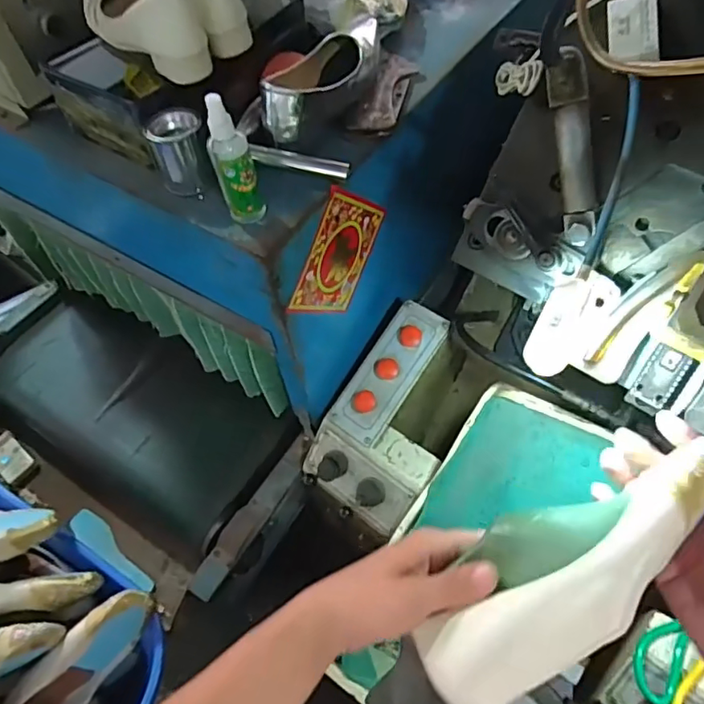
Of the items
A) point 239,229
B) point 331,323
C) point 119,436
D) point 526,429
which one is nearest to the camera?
point 239,229

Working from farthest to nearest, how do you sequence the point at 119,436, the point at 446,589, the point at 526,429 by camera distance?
1. the point at 119,436
2. the point at 526,429
3. the point at 446,589

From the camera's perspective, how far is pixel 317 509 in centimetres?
103.2

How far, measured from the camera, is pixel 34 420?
107.6 centimetres

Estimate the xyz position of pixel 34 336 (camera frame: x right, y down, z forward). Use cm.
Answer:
(-63.0, -3.3, 113.1)

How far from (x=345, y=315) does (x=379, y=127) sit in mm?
263

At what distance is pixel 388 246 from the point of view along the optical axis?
0.84 m

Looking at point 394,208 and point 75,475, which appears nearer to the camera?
point 394,208

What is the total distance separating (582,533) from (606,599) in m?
0.05

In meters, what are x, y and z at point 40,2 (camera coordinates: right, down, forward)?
(-0.379, -0.426, 0.675)

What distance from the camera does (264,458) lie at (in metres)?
1.00

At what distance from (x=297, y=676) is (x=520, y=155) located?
474 mm

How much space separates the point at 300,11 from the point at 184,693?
75.1 cm

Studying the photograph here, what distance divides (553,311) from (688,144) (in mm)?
199

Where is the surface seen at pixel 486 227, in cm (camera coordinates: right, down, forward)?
(12.6, -11.7, 51.3)

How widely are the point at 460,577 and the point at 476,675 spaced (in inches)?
2.35

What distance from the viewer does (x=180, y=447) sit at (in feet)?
3.30

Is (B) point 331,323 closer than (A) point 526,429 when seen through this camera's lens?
No

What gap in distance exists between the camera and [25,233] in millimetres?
1007

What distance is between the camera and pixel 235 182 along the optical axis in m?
0.56

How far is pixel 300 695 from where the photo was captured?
1.377 feet

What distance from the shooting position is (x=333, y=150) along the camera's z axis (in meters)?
0.65

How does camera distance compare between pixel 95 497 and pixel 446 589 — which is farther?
pixel 95 497
